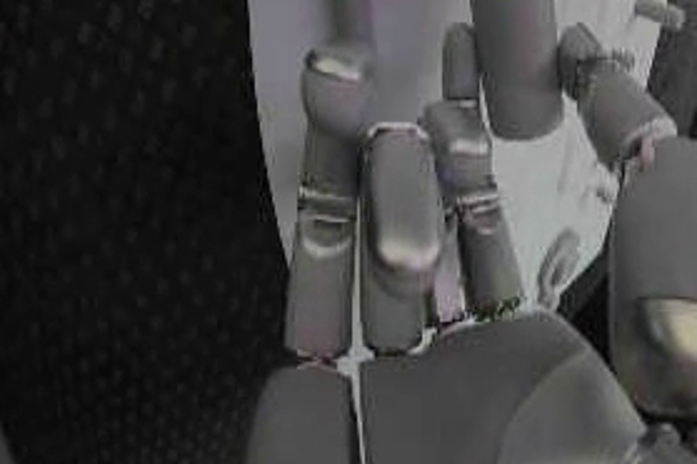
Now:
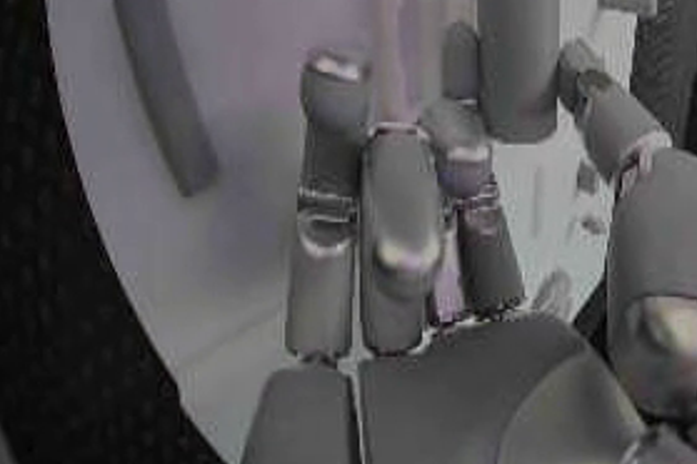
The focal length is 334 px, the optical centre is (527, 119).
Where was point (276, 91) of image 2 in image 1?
[412, 33]
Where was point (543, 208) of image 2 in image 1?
[567, 171]
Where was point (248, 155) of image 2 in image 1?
[383, 77]
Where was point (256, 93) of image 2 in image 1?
[398, 31]
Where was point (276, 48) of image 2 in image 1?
[418, 1]
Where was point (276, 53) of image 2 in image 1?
[417, 5]
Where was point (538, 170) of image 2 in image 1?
[569, 138]
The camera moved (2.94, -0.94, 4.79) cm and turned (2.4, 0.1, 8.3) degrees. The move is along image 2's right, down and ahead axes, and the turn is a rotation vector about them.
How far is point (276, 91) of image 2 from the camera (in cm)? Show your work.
In image 1: (412, 33)
Lens distortion: too large to triangulate
Depth by eye ≈ 9.2 cm
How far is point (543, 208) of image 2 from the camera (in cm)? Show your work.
In image 1: (567, 171)
Lens distortion: too large to triangulate
Depth by eye ≈ 24.9 cm
